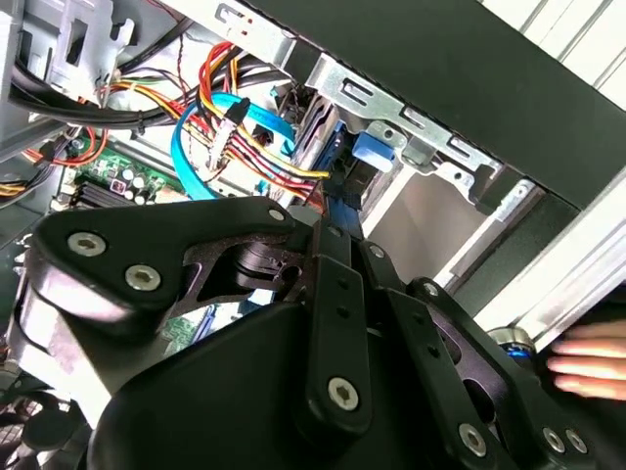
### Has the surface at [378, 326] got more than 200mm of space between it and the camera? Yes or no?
no

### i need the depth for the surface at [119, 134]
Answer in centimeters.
roughly 30.4cm

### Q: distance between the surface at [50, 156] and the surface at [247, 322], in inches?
roughly 10.4in

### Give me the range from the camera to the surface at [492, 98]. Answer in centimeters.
roughly 13.6cm

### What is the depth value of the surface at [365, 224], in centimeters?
roughly 18.3cm

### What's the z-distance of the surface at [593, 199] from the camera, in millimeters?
roughly 154mm

